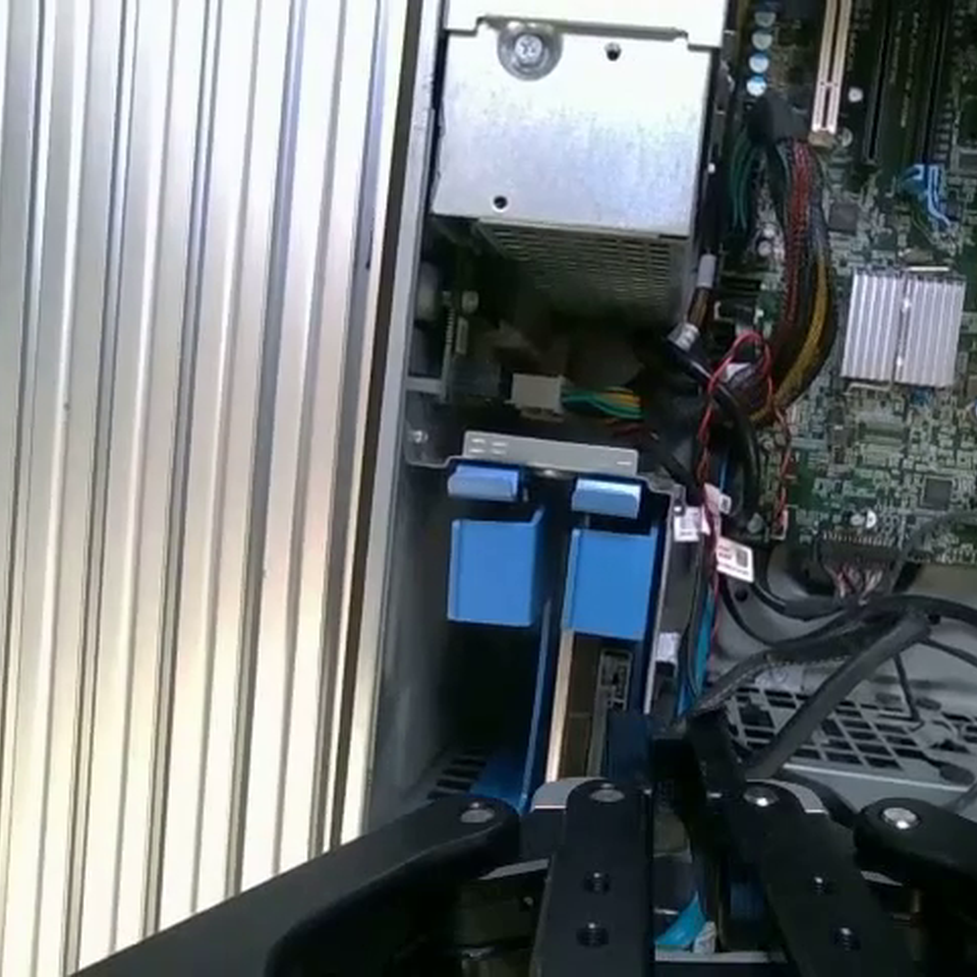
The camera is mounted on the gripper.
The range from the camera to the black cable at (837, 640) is 33.7 cm.
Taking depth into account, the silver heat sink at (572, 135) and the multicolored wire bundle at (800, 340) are 11.0 cm apart.
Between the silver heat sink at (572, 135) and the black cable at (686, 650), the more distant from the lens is the black cable.
